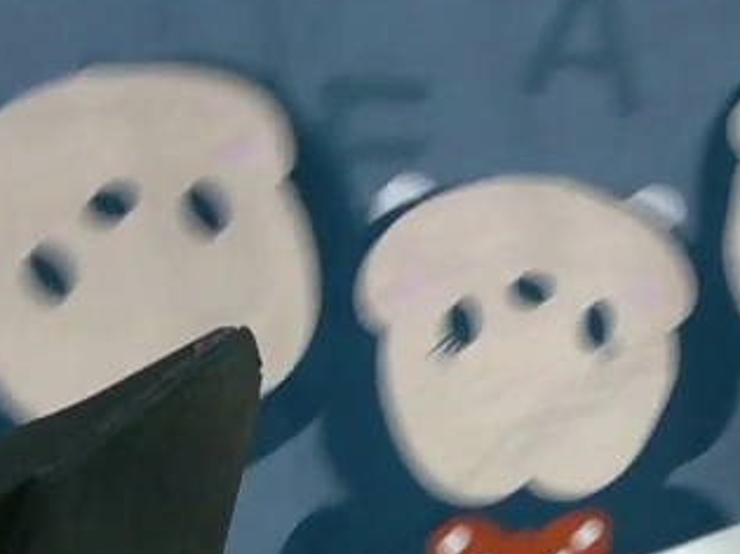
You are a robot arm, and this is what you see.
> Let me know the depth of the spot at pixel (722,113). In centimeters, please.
Depth: 36.7 centimeters.
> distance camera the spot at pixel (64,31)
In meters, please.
That's 0.341 meters.
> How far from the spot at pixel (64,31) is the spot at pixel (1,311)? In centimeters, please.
10.1 centimeters or so.
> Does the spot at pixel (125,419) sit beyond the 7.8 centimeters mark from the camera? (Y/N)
Y.
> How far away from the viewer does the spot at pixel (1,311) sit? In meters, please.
Somewhere near 0.344 meters.
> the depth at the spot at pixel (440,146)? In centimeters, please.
It's roughly 35.6 centimeters from the lens.
